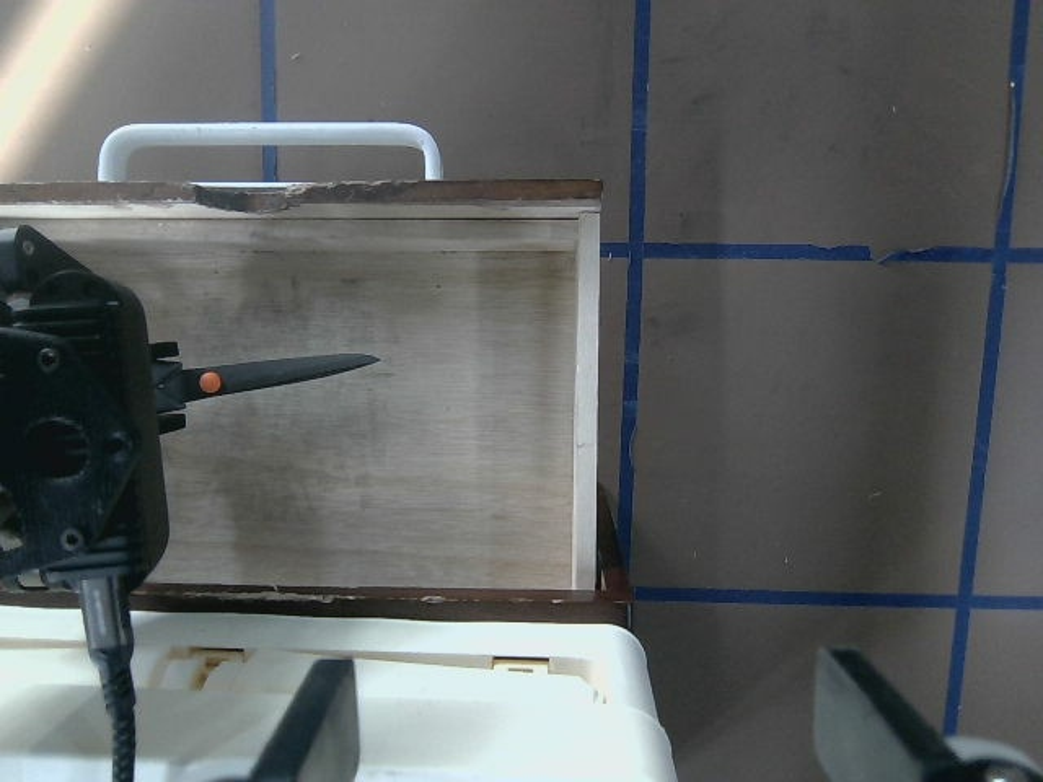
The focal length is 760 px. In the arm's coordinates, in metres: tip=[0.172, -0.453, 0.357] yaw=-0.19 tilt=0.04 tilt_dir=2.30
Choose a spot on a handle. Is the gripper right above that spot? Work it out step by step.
Handle: pixel (124, 139)
Going straight down, the gripper lands at: (567, 477)
Offset right in the image ≈ -0.205 m
Offset up in the image ≈ 0.167 m
Image right, in the arm's axes = (cos(yaw), sin(yaw)) = (cos(-0.19), sin(-0.19)) = (0.982, -0.189)
Image up, in the arm's axes = (-sin(yaw), cos(yaw)) = (0.189, 0.982)
Move = offset right · image right + offset up · image up = -0.205 · (0.982, -0.189) + 0.167 · (0.189, 0.982) = (-0.170, 0.203) m
Target = tip + move = (0.172, -0.453) + (-0.170, 0.203) = (0.002, -0.250) m
Length of the move = √((-0.170)² + 0.203²) = 0.265 m
Lined up (within 0.02 m)? 0.265 ≥ 0.02, so no
